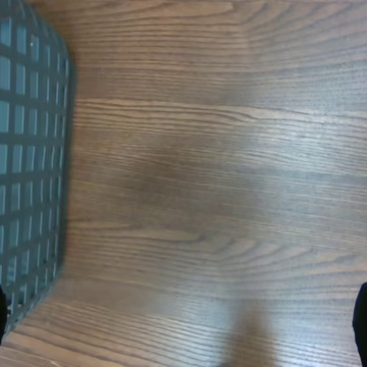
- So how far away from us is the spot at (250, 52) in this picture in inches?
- 15.7 inches
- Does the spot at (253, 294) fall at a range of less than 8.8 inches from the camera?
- no
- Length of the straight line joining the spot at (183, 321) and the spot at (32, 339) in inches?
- 9.4 inches
